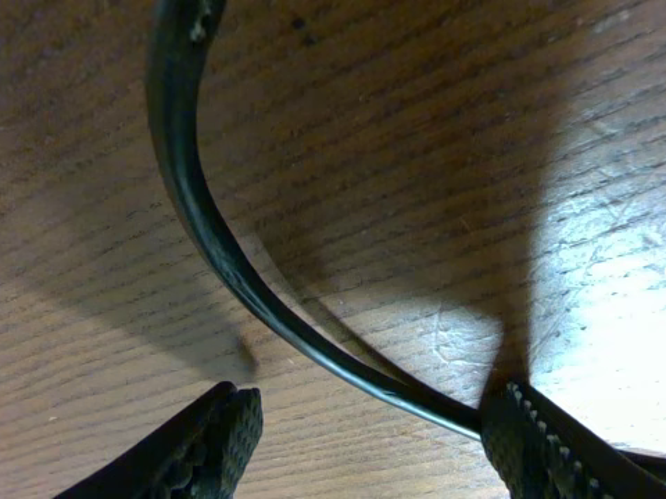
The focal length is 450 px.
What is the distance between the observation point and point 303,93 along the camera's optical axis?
6.2 cm

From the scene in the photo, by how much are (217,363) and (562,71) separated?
0.275 feet

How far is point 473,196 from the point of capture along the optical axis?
2.64 inches

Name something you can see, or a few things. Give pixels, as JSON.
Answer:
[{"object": "black strand", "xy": [226, 264]}]

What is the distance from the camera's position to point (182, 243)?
80mm

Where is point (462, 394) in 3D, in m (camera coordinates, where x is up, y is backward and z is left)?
(-0.030, -0.093, -0.027)

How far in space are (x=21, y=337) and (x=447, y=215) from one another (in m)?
0.095

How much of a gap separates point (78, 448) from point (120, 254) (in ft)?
0.243

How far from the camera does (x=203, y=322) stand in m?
0.092

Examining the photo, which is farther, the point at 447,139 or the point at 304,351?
the point at 304,351

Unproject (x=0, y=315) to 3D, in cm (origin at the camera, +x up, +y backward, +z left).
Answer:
(-1.4, -10.0, 6.9)

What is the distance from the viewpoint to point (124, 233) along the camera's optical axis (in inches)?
3.20

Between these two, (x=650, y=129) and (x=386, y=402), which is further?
(x=386, y=402)

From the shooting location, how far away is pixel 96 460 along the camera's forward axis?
13.0cm

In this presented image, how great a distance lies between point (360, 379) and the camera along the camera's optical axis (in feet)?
0.293

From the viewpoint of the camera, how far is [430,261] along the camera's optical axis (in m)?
0.075

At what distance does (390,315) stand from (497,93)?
0.140 ft
